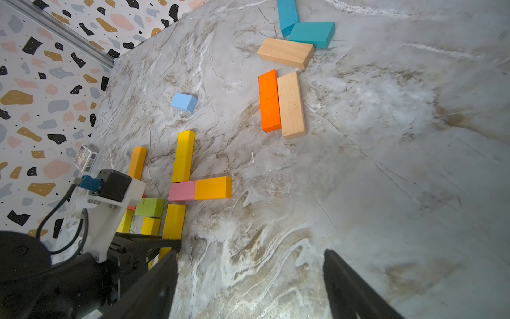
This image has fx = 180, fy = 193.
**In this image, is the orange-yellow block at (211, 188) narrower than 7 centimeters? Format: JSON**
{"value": true}

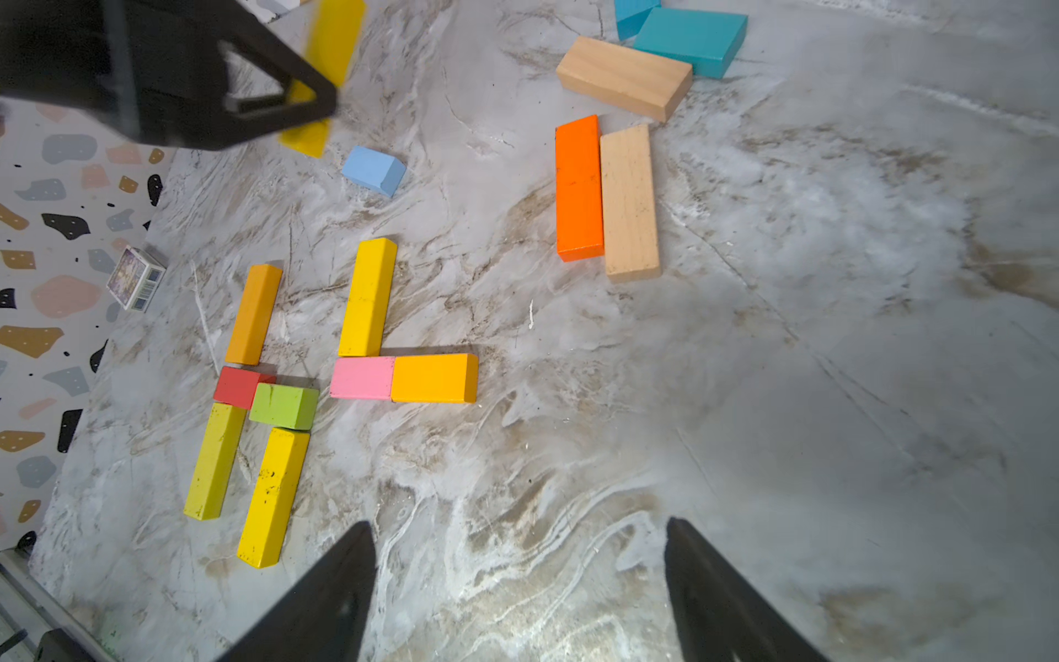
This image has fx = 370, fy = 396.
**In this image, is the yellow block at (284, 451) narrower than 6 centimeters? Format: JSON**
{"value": true}

